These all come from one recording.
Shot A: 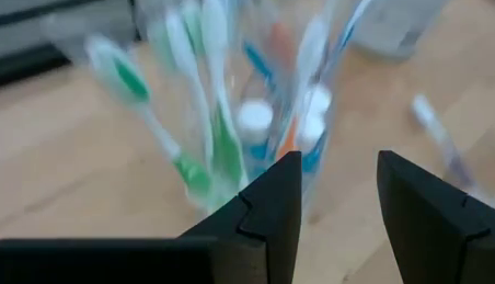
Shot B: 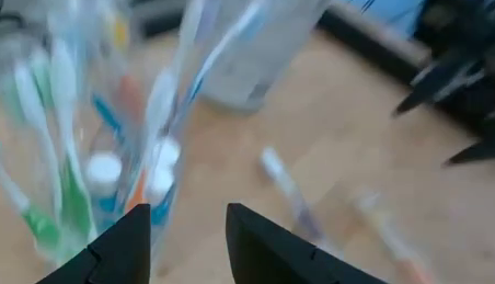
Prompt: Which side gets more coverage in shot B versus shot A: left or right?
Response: right

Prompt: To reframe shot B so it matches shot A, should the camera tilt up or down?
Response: down

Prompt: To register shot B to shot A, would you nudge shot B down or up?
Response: up

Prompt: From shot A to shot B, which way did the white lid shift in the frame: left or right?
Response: left

